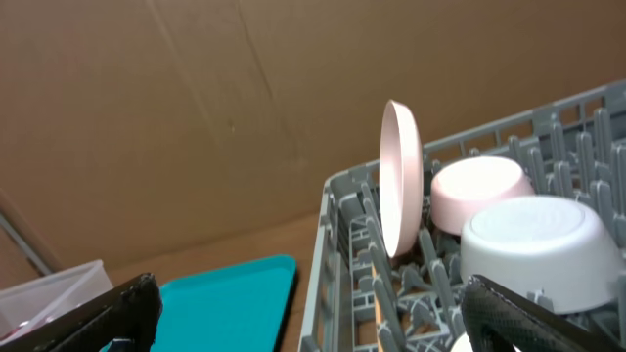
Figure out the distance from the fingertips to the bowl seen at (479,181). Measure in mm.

322 millimetres

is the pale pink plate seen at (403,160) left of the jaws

no

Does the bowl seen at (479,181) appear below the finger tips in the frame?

no

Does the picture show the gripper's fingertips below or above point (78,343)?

above

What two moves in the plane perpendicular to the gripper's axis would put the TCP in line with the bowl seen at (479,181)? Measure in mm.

right: 188 millimetres, down: 82 millimetres

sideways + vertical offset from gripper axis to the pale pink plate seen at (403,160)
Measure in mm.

right: 86 millimetres, down: 40 millimetres

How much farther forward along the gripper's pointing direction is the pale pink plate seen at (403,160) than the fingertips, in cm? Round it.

20 centimetres

